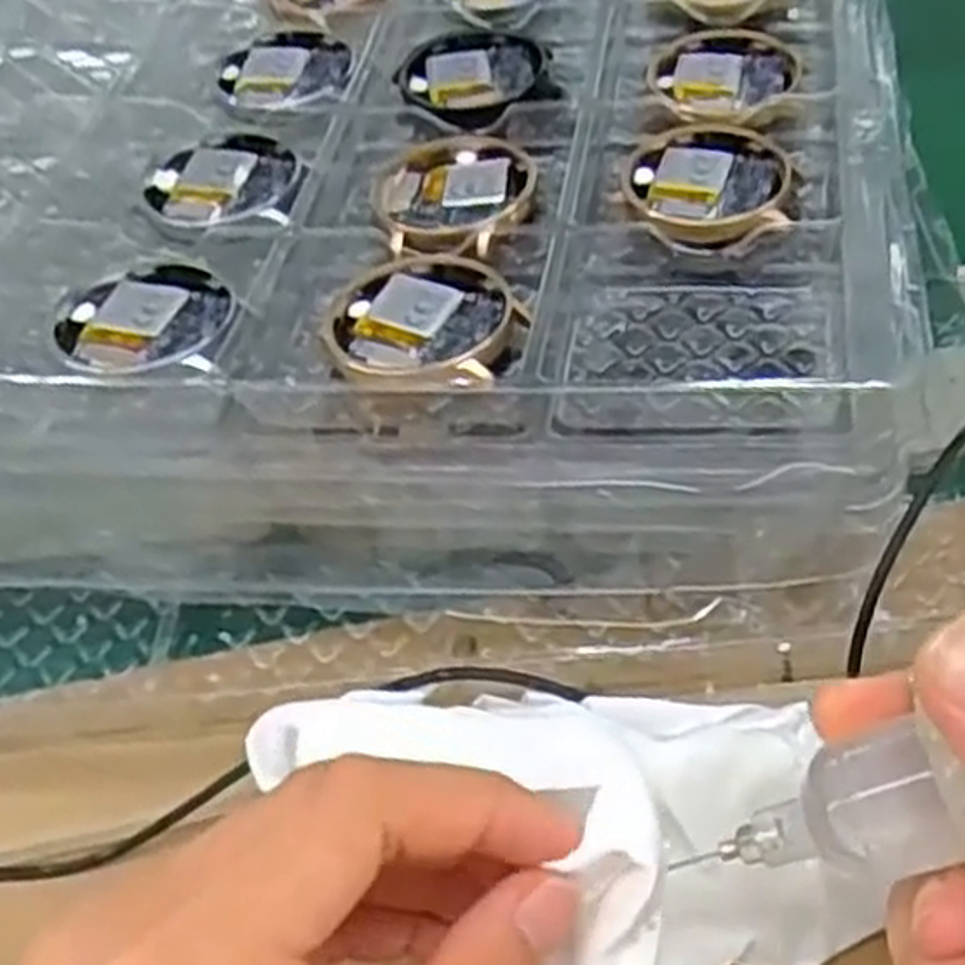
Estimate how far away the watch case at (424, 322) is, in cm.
28.8
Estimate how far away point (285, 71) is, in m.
0.369
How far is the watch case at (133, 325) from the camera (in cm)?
29.5
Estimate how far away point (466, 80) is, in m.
0.364
